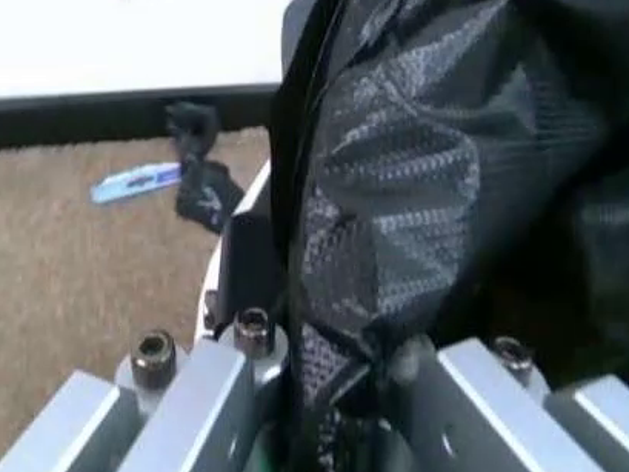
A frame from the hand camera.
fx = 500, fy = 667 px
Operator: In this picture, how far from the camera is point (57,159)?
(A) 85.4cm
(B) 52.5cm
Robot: (B) 52.5cm
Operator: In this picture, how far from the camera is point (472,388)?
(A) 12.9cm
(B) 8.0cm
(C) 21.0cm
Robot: (B) 8.0cm
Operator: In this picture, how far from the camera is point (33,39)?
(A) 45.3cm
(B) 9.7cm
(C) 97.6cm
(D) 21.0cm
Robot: (A) 45.3cm
